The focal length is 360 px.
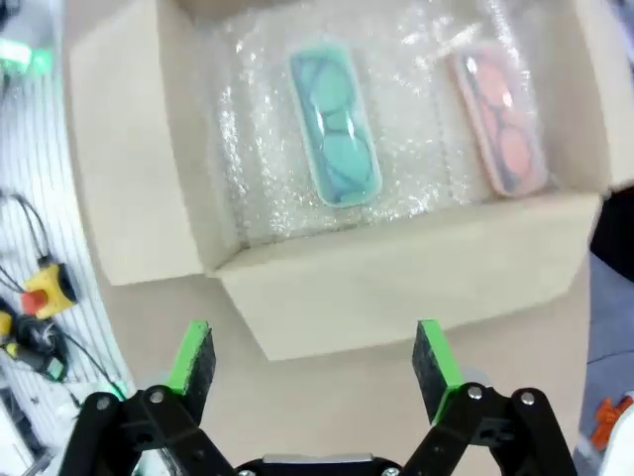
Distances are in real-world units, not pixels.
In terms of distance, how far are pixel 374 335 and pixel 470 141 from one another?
21.8cm

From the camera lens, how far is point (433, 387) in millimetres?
110

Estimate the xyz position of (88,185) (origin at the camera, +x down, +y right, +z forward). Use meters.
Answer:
(-0.055, -0.213, 0.283)

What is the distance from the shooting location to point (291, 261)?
27.1 centimetres

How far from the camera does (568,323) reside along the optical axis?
361 millimetres

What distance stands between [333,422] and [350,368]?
80 mm

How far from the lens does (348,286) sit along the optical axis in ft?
0.92

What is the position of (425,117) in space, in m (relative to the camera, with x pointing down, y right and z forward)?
(-0.128, 0.109, 0.334)

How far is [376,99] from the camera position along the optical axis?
1.096 feet

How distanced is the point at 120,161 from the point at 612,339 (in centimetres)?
184.1

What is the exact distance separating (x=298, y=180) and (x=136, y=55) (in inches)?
7.69

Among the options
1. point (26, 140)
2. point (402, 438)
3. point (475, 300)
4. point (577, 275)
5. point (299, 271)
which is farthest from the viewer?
point (26, 140)

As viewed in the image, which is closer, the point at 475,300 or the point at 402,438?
the point at 475,300

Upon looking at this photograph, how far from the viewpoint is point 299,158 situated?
34.7 cm

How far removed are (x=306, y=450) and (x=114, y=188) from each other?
373 millimetres

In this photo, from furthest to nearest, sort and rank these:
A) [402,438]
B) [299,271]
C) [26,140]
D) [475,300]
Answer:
[26,140], [402,438], [475,300], [299,271]

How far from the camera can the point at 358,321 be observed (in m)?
0.32

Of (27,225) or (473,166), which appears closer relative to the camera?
(473,166)

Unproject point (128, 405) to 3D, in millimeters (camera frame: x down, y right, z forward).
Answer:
(48, -57, 89)

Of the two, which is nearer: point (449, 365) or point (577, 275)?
point (449, 365)

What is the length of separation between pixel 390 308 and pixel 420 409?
174 mm

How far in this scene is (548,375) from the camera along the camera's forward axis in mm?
373

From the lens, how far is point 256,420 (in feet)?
1.31
